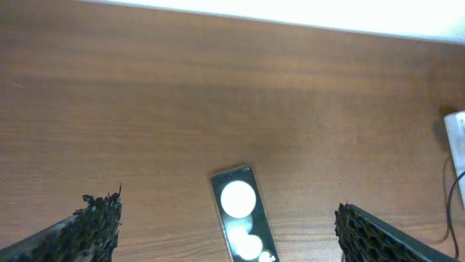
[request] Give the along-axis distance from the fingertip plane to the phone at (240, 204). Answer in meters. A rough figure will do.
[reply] 0.22m.
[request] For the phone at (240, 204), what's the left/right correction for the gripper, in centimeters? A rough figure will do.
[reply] 1cm right.
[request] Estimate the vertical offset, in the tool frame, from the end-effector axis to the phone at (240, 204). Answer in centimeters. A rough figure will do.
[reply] 20cm down.
